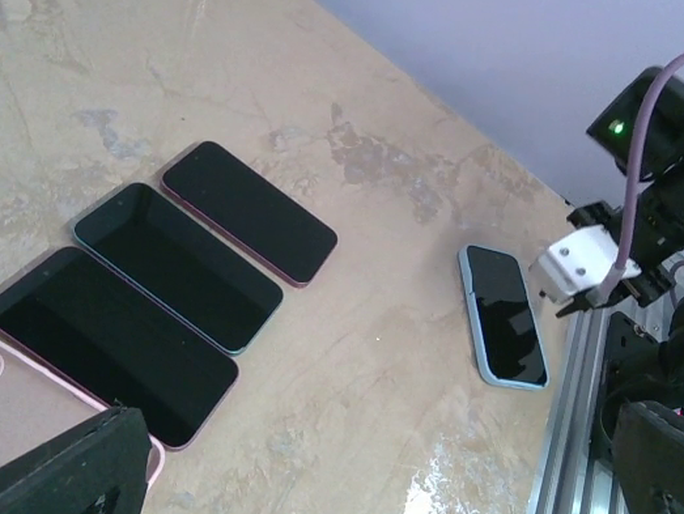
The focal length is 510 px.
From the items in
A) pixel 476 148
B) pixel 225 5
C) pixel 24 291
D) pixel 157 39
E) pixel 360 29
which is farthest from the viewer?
pixel 360 29

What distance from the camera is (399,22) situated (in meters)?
0.711

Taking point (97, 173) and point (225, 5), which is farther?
point (225, 5)

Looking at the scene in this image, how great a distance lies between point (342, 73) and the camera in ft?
2.018

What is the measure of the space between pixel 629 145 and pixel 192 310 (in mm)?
345

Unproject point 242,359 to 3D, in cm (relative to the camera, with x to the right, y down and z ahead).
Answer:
(-7.1, 7.3, 37.1)

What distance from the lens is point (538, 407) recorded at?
0.464 meters

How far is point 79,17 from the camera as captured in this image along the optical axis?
0.482 metres

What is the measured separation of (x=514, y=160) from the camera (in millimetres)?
683

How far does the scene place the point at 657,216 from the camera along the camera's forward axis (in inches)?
15.43

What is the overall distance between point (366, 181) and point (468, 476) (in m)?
0.294

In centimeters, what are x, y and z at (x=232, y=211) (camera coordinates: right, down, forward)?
(-9.0, -3.8, 42.7)

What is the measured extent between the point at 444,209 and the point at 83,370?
38.1 cm

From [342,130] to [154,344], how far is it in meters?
0.315

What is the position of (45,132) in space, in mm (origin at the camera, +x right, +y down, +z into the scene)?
(-227, -96, 403)

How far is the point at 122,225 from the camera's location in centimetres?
37.7

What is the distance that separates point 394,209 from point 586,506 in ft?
1.058

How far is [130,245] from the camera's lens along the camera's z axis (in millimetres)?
372

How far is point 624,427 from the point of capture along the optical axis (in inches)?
3.51

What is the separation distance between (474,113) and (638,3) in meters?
0.243

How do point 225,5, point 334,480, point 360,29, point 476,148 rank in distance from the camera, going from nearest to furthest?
point 334,480 → point 225,5 → point 476,148 → point 360,29

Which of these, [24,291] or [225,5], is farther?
[225,5]
